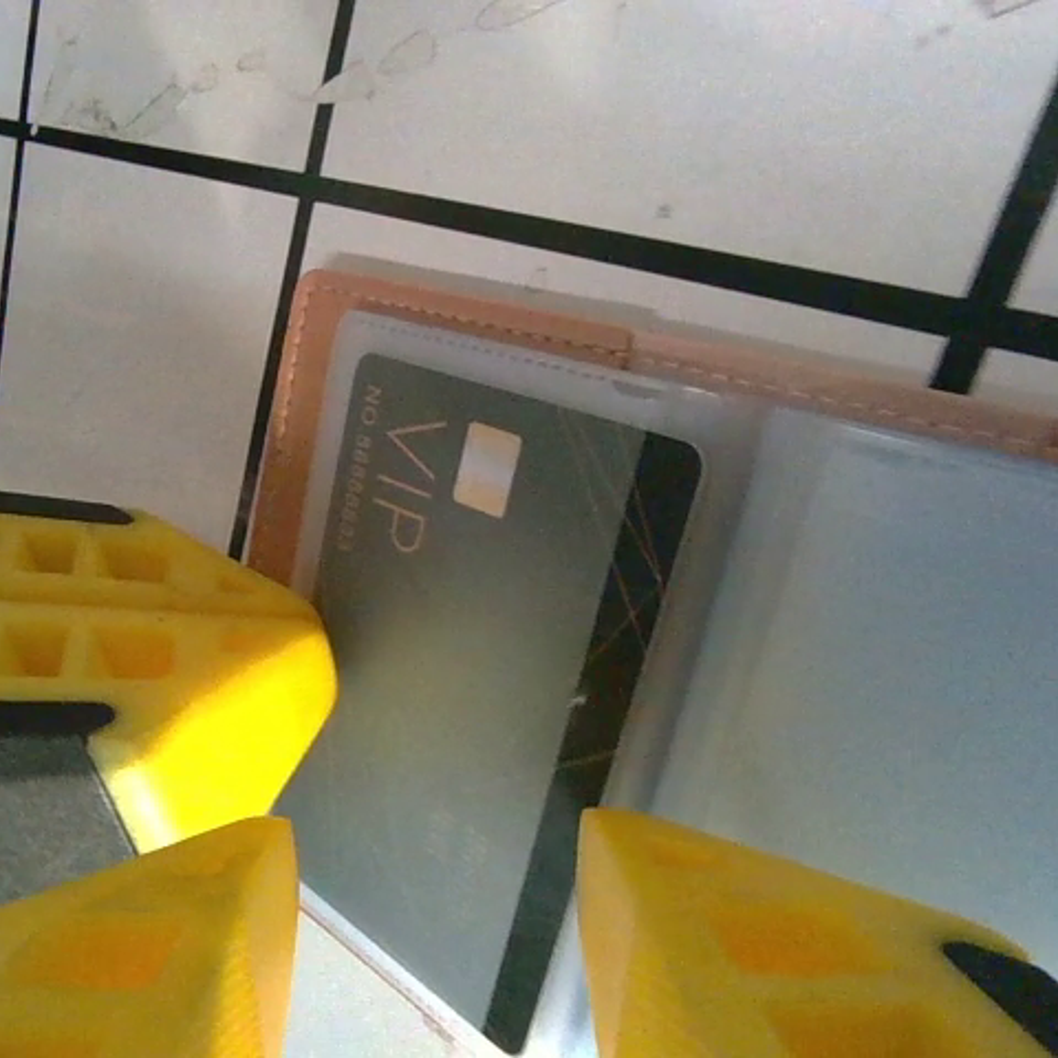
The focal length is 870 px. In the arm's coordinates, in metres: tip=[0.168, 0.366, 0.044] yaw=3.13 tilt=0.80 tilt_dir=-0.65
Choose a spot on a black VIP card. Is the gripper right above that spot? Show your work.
Black VIP card: pixel (505, 527)
Spot straight below the gripper: (552, 802)
Error right in the image ≈ -0.006 m
Error up in the image ≈ 0.035 m
Image right, in the arm's axes = (cos(yaw), sin(yaw)) = (cos(3.13), sin(3.13)) = (-1.000, 0.012)
Image up, in the arm's axes = (-sin(yaw), cos(yaw)) = (-0.012, -1.000)
Move = error right × image right + error up × image up = -0.006 × (-1.000, 0.012) + 0.035 × (-0.012, -1.000) = (0.006, -0.035) m
New position = tip + move = (0.168, 0.366) + (0.006, -0.035) = (0.174, 0.331) m
Length of the move = √(0.006² + (-0.035)²) = 0.036 m
Lined up (within 0.02 m)? 0.036 ≥ 0.02, so no
